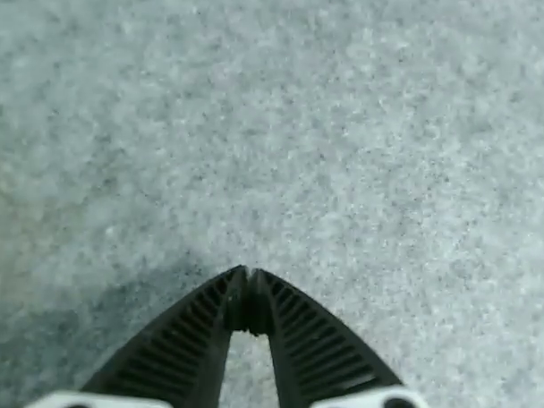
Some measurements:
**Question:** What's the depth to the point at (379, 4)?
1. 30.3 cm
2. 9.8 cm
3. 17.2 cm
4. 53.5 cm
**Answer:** 3.

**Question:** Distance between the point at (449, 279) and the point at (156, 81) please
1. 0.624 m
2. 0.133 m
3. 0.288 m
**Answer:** 2.

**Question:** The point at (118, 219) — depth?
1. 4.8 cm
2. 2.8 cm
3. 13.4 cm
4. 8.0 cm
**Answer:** 3.

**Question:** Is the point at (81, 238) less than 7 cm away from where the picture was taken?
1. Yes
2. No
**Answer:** 2.

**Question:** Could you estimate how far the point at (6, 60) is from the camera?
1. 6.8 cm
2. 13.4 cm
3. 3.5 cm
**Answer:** 2.

